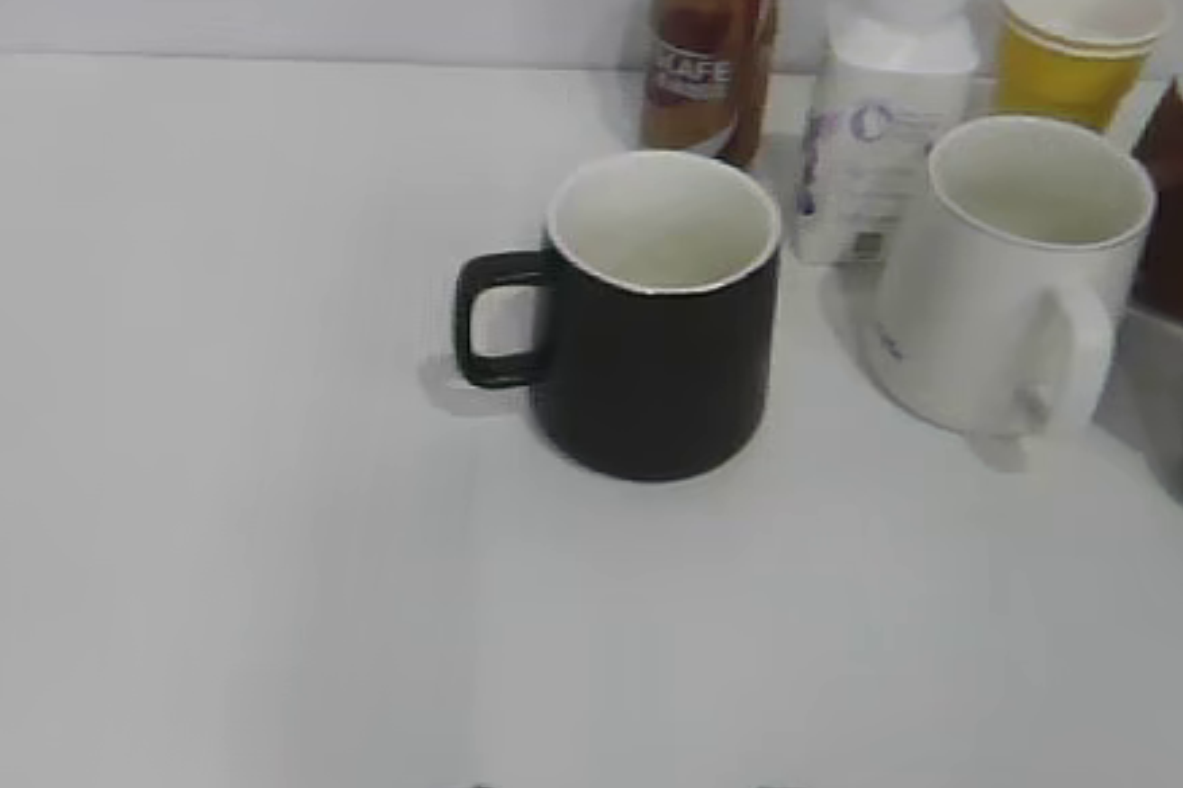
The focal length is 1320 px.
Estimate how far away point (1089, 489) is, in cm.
48.9
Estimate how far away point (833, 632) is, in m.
0.44
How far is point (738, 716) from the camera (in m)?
0.41
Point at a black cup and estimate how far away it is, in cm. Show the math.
Location: (646, 371)
Opposite edges: (598, 467), (629, 156)
Span in pixels = √((629 − 598)² + (467 − 156)²) = 313 px
Real span ≈ 11.2 cm
Depth = focal length × real span ÷ span in pixels = 1320 × 11.2 ÷ 313 = 47.2 cm
